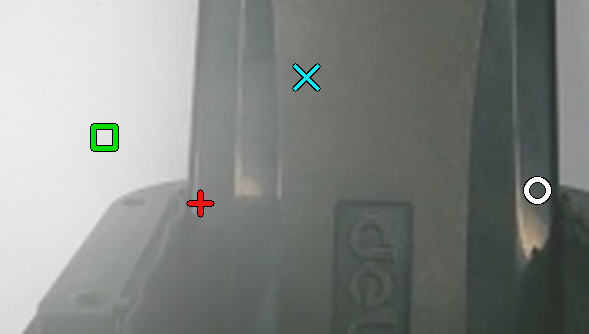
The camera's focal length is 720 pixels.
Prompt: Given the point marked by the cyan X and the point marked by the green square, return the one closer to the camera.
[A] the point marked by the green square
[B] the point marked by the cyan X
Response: B

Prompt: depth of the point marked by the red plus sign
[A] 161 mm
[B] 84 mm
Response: B

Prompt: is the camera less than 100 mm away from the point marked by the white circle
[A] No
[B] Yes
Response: B

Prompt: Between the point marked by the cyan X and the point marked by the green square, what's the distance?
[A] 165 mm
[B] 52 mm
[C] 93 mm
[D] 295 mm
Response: B

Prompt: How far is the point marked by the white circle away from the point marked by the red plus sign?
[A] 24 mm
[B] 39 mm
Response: B

